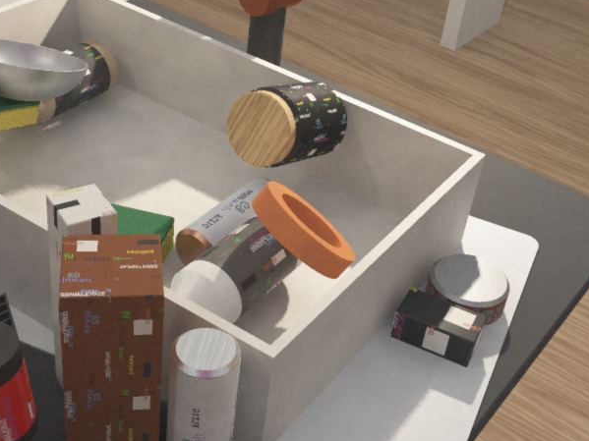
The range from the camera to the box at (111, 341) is 666 mm.
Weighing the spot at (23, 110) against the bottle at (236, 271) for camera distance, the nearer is the bottle at (236, 271).
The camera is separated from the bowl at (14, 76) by 980 mm.
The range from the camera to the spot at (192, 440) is 729 mm.
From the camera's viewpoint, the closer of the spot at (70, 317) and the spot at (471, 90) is the spot at (70, 317).
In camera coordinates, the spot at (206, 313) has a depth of 754 mm.
